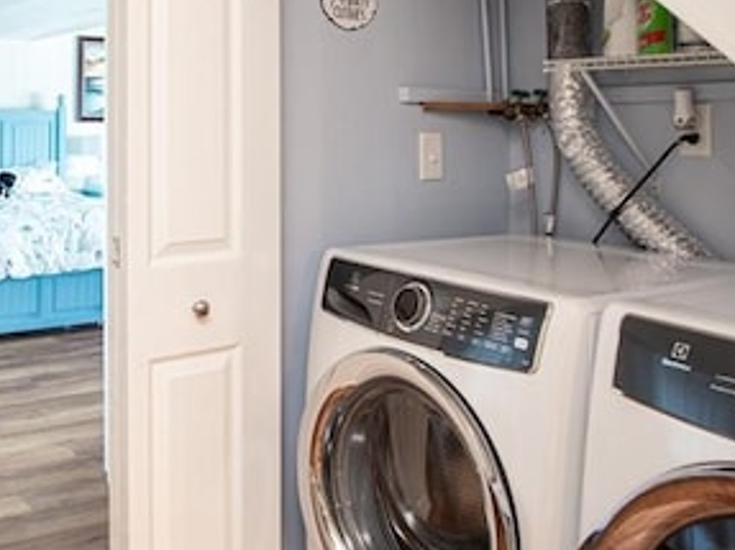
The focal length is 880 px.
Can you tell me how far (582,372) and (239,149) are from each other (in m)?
0.85

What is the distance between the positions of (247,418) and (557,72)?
1.12m

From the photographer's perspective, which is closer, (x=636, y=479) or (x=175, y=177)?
(x=636, y=479)

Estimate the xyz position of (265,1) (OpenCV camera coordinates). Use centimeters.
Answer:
(-23, -60, 190)

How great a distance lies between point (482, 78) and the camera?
2522 mm

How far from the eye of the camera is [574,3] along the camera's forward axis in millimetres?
2214

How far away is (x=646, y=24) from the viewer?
6.55 feet

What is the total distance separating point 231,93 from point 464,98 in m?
0.82

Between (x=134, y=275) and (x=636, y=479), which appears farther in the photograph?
(x=134, y=275)

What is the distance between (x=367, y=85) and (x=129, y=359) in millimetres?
952

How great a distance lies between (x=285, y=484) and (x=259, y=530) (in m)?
0.17

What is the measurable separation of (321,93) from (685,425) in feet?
3.90

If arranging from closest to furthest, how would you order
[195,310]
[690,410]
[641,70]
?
[690,410], [195,310], [641,70]

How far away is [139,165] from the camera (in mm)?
1717

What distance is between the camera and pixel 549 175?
2529 mm

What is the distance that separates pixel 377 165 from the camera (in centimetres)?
228

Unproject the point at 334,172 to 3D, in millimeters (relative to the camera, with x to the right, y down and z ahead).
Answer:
(-87, -255, 2184)

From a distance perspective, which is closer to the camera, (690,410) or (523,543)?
(690,410)

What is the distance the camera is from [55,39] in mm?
7803

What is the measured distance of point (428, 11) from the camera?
7.77ft

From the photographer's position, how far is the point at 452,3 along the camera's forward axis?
2.43 meters

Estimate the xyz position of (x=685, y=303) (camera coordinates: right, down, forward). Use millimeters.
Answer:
(477, 41, 1458)

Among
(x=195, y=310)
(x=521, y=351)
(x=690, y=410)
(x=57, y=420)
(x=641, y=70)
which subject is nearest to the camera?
(x=690, y=410)
